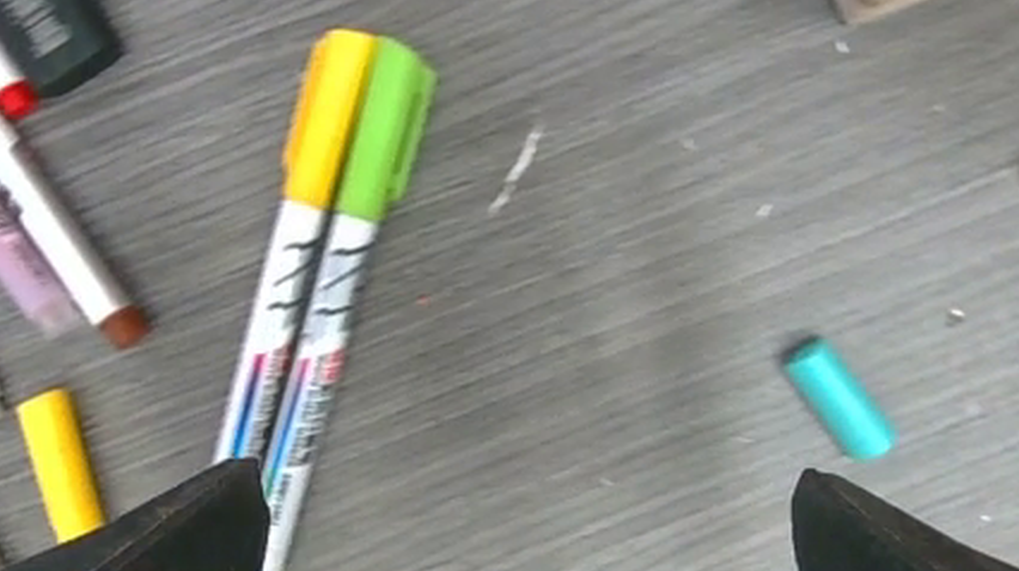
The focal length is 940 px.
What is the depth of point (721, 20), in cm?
22.3
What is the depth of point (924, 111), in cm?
22.5
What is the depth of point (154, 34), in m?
0.225
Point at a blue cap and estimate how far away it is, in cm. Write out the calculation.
Pixel: (840, 402)
Edges: (799, 348), (879, 455)
Size in the image = sqrt((879 - 799)**2 + (455 - 348)**2) = 134 px
True size ~ 3.2 cm
Depth = focal length * true size / size in the image = 940 * 3.2 / 134 = 22.4 cm
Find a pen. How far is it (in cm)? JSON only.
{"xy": [400, 91], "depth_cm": 21.5}
